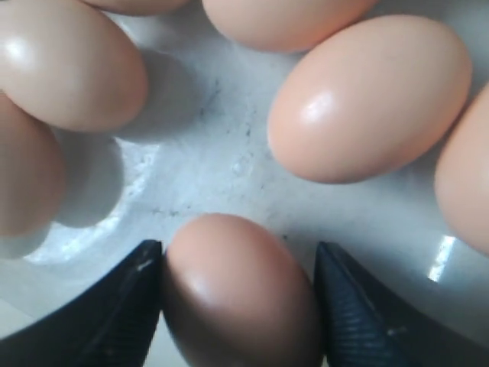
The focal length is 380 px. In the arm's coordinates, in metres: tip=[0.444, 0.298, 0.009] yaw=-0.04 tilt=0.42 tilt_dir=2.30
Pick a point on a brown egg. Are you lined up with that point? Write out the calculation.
Brown egg: at (369, 101)
Going straight down, the gripper lands at: (241, 267)
Offset right in the picture ≈ 0.036 m
Offset up in the picture ≈ 0.050 m
Picture right, in the arm's axes = (cos(yaw), sin(yaw)) = (cos(-0.04), sin(-0.04)) = (0.999, -0.040)
Picture up, in the arm's axes = (-sin(yaw), cos(yaw)) = (0.040, 0.999)
Move = offset right × picture right + offset up × picture up = 0.036 × (0.999, -0.040) + 0.050 × (0.040, 0.999) = (0.038, 0.049) m
New position = tip + move = (0.444, 0.298) + (0.038, 0.049) = (0.482, 0.347) m
Distance to move = √(0.038² + 0.049²) = 0.062 m
Lined up (within 0.02 m)? 0.062 ≥ 0.02, so no
